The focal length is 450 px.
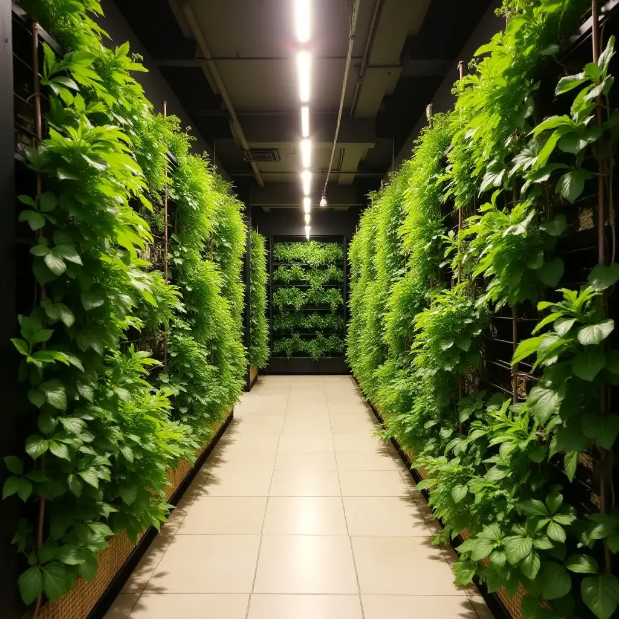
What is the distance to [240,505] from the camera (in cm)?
337

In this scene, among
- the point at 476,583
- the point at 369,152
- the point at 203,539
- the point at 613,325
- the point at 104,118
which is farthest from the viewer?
the point at 369,152

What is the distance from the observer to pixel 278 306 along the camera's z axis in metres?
10.3

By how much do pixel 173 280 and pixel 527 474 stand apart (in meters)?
2.83

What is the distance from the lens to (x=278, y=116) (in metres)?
6.04

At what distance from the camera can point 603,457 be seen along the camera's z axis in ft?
4.50

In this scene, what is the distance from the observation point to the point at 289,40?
4195 mm

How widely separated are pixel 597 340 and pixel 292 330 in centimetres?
916

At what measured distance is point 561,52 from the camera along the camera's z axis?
1577 mm

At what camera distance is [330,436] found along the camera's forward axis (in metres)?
5.23

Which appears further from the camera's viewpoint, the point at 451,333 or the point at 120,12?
the point at 120,12

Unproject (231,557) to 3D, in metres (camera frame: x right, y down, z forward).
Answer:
(-0.45, 1.44, 2.64)

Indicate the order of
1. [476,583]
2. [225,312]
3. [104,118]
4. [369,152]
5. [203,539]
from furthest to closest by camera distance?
[369,152] > [225,312] > [203,539] > [476,583] > [104,118]

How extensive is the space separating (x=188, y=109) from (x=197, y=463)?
4.05m

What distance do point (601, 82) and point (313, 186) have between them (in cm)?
799

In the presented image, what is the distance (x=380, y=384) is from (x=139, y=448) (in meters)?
2.98

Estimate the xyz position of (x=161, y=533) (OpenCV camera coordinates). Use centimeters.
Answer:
(-97, 146, 296)

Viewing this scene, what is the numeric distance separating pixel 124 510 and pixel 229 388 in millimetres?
2490

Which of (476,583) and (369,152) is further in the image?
(369,152)

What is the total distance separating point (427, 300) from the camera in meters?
3.44

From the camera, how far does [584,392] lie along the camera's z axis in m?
1.35

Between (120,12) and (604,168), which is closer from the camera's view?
(604,168)

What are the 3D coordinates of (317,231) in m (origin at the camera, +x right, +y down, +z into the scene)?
(0.19, -1.77, 10.35)
